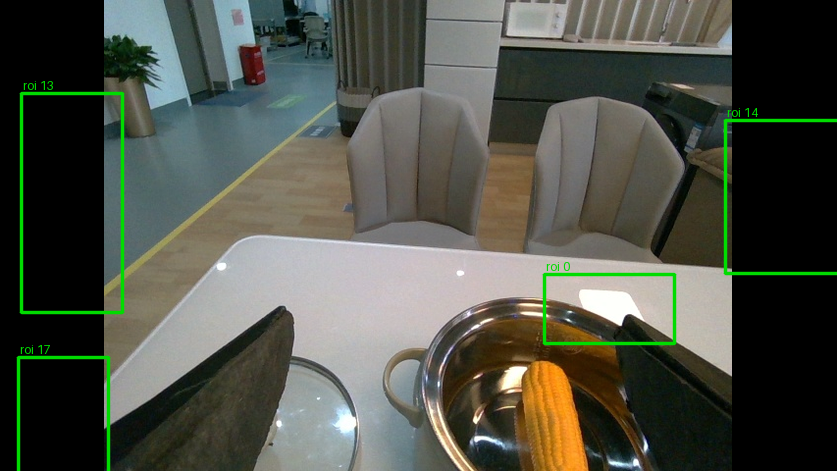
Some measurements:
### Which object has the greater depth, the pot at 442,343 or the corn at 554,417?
the pot

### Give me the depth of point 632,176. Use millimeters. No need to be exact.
1268 mm

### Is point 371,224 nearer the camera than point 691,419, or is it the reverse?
point 691,419

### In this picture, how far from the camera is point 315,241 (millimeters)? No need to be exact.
819 mm

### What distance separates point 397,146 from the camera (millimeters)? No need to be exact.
1351 mm

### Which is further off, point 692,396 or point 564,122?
point 564,122

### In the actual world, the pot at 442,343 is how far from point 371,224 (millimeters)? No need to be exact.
1093 mm

